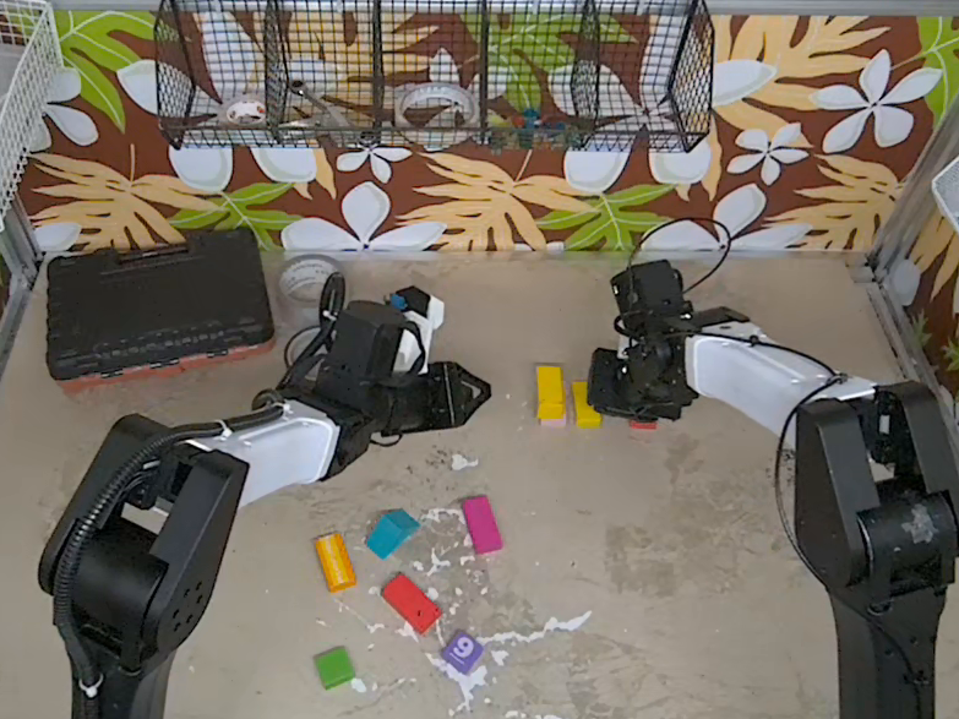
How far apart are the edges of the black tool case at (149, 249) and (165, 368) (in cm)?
18.0
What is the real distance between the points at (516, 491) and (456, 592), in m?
0.142
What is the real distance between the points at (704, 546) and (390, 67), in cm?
63.0
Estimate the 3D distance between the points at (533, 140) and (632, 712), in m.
0.582
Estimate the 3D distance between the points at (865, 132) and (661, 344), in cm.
52.7
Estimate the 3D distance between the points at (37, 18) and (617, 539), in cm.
81.3
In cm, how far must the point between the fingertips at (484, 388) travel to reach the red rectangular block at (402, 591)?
23.0
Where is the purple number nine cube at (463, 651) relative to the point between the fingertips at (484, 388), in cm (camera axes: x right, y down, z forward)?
-2.9, 25.1, -10.0
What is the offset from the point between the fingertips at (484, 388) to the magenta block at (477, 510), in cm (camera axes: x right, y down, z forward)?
-0.8, 13.2, 0.1
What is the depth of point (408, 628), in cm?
90.6
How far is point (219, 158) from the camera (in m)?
1.147
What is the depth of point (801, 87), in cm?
106.5
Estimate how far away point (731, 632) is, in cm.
91.3
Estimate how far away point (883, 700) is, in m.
0.621
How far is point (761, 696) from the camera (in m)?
0.863
